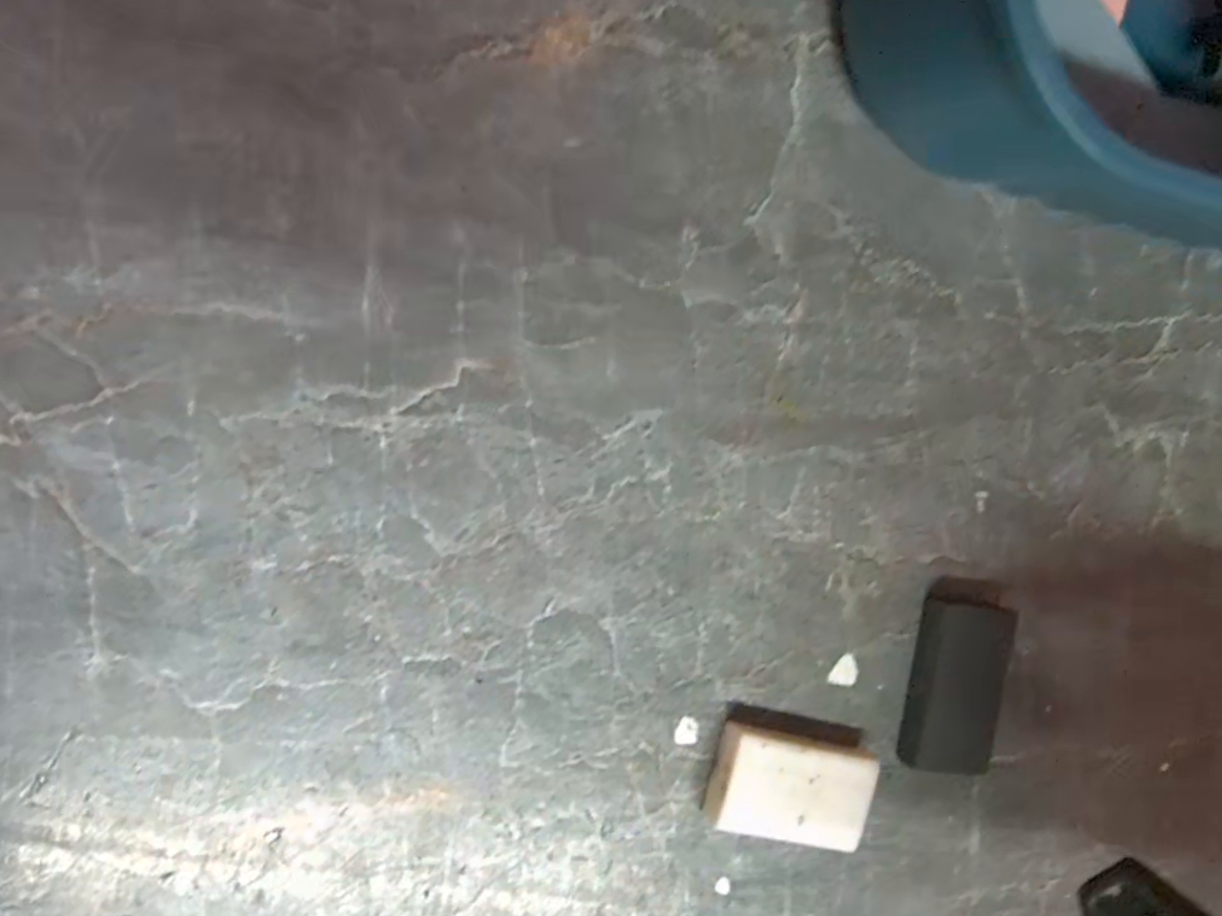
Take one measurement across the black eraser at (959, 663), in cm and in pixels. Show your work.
True size ≈ 4.8 cm
Edge pixels: (939, 771), (973, 589)
Size in the image = √((973 - 939)² + (771 - 589)²) = 185 px
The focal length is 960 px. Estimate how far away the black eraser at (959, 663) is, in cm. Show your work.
Depth = focal length × true size / size in the image = 960 × 4.8 / 185 = 24.9 cm
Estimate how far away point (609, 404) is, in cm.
23.3
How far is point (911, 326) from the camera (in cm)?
25.4
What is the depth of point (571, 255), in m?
0.226
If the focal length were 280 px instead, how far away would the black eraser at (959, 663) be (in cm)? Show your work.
Depth = focal length × true size / size in the image = 280 × 4.8 / 185 = 7.3 cm
